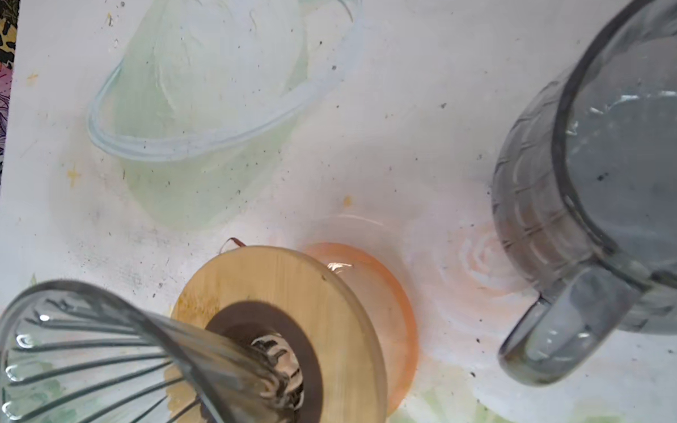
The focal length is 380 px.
Operator: How far does the camera sit from point (363, 248)? [cm] Number only.
Robot: 23.3
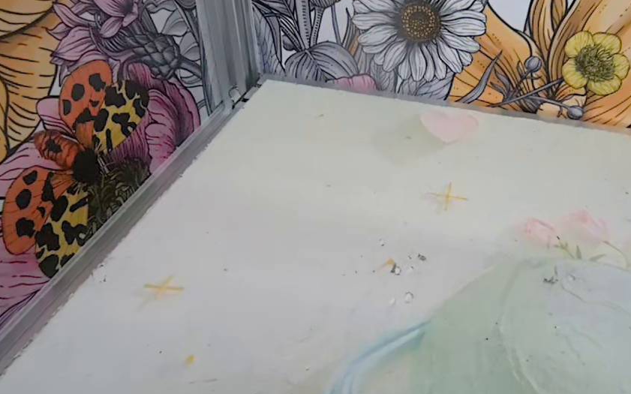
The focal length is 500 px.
Operator: How far does the camera sit from point (223, 37)? [cm] Number only.
Robot: 52.5
